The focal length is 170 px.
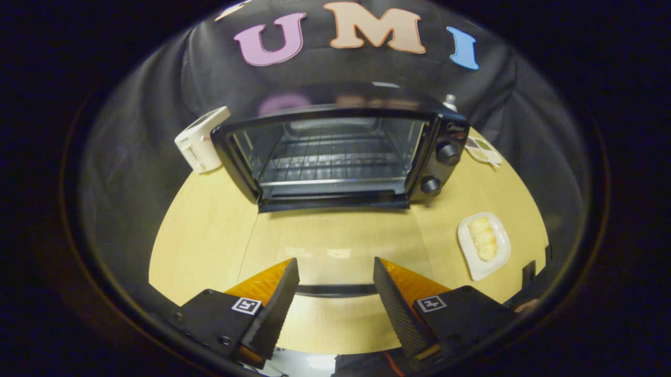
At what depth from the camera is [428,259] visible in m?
0.238

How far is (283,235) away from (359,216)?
5.55 inches

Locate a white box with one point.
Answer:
[202, 139]

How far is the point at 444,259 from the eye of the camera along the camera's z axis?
23.3cm

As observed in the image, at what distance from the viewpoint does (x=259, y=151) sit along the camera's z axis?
0.266m

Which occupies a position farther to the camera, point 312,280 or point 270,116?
point 312,280

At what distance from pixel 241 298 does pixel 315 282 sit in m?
0.183

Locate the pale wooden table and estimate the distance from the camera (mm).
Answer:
[204,235], 280 mm

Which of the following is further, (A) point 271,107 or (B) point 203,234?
(B) point 203,234

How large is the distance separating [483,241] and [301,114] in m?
0.384

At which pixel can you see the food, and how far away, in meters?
(483, 238), 0.236 meters

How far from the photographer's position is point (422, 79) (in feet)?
1.560

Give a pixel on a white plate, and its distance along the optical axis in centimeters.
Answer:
[471, 265], 20.8 centimeters

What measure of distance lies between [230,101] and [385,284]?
0.879 m

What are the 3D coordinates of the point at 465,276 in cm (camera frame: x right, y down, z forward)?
(21.6, 15.9, 20.3)

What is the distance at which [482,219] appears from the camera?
0.261 metres

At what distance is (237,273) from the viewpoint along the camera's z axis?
0.762 ft

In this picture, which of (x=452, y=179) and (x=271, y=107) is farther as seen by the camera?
(x=452, y=179)

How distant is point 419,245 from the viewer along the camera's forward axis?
0.257 meters

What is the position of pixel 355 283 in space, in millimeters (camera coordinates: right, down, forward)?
(23, 149, 221)

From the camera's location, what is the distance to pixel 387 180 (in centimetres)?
27.9
